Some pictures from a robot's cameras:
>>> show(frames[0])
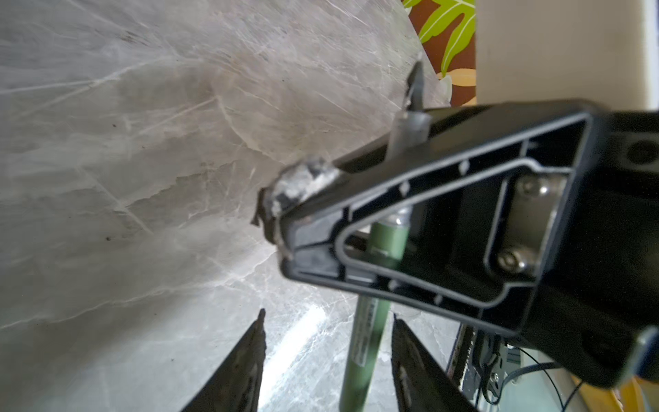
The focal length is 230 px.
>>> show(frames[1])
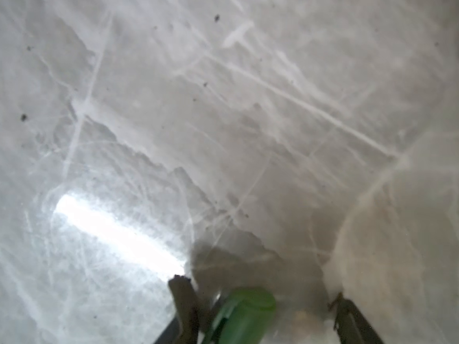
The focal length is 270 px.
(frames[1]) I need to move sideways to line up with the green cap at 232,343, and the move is 1cm to the left.
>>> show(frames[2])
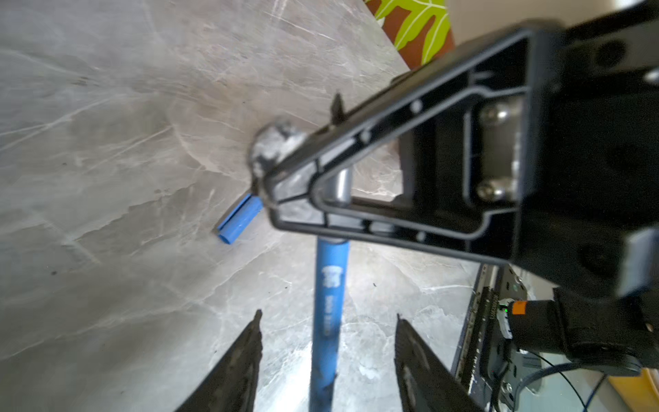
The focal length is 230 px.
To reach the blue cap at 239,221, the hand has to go left.
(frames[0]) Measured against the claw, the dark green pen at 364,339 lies right.
